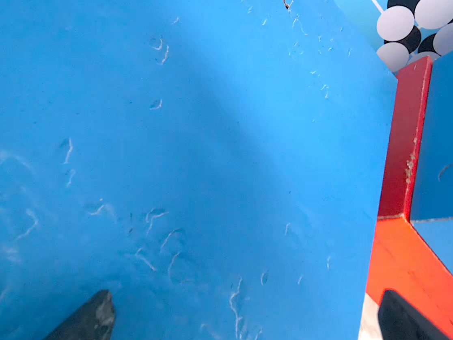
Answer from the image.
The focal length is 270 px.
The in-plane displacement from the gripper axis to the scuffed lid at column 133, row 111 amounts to 53 millimetres to the left and 44 millimetres up.
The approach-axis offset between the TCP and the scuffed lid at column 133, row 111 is 67 millimetres.
